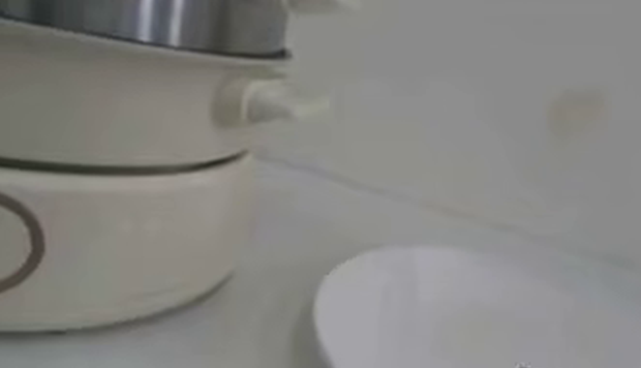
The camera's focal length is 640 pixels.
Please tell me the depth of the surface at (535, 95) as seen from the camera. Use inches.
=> 26.4 in
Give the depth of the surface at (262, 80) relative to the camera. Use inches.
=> 13.5 in
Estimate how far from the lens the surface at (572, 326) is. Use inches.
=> 17.6 in
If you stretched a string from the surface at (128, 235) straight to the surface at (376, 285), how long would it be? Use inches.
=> 6.8 in
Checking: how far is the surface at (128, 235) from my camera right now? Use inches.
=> 12.2 in
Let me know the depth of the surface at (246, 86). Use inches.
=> 13.0 in
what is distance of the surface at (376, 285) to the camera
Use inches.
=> 16.5 in
